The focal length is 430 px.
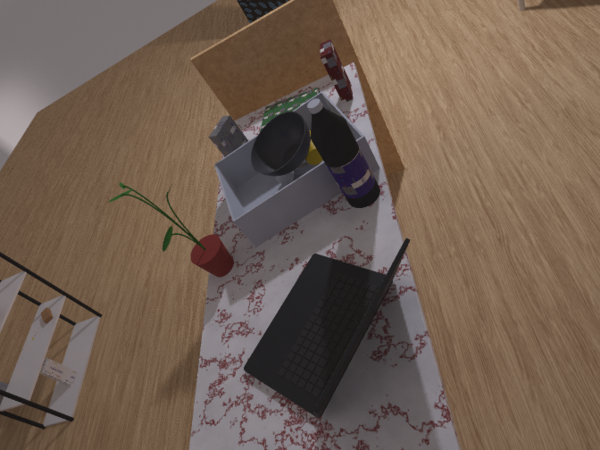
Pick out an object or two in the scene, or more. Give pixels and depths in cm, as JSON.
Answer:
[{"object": "box", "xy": [336, 70], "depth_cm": 135.1}, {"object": "bowl", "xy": [281, 145], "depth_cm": 127.6}, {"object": "laptop", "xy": [320, 329], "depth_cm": 94.5}, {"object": "bottle", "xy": [342, 155], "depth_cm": 99.3}]

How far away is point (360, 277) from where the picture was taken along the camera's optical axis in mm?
983

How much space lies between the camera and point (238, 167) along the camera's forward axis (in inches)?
54.30

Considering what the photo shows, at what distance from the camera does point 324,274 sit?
1.032 metres

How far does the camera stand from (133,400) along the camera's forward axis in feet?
6.578

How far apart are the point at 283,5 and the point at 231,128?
0.515 meters

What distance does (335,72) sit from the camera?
1355 millimetres

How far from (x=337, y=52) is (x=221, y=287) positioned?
3.373 ft

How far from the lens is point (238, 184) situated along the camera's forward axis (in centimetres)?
141.9

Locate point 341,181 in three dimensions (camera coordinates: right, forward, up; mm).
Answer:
(99, 1060, 105)

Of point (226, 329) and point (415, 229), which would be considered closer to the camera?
point (226, 329)

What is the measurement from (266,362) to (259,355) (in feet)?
0.092

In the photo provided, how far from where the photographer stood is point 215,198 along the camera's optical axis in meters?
2.700

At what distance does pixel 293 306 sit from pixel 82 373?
5.925 ft

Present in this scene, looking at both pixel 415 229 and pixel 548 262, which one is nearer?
pixel 548 262

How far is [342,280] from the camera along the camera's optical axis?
0.997 meters

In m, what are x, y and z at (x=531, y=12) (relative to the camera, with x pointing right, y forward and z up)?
(1.220, 2.397, 1.127)
